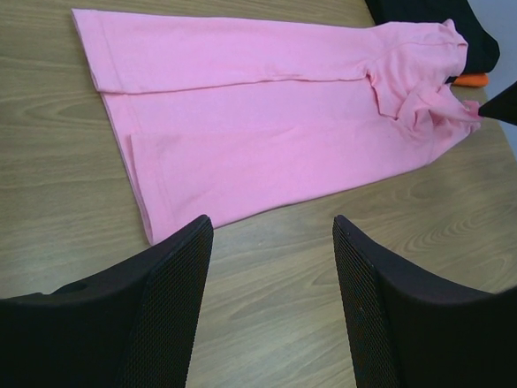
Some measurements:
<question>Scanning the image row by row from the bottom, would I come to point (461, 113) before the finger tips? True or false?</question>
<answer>false</answer>
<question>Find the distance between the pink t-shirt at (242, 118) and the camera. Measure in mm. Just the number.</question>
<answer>398</answer>
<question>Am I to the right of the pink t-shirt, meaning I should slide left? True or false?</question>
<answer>true</answer>
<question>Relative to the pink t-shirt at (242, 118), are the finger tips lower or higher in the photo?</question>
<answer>lower</answer>
